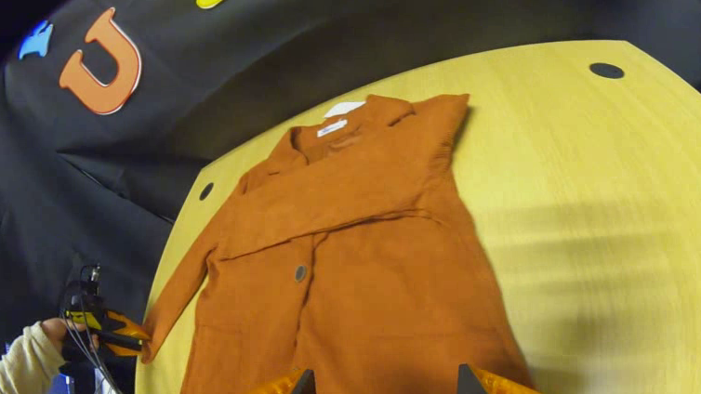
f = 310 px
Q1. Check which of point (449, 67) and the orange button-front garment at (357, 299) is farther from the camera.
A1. point (449, 67)

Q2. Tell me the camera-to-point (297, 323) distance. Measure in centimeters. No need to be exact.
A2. 27

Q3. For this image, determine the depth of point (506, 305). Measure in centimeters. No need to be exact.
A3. 19

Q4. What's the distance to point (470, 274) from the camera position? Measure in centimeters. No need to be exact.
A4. 21

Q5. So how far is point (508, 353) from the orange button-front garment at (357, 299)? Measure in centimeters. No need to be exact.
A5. 14

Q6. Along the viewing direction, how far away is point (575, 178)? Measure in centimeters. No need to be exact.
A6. 22

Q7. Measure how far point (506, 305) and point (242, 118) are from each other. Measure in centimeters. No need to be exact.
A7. 65

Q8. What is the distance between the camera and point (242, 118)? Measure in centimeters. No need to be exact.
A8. 63

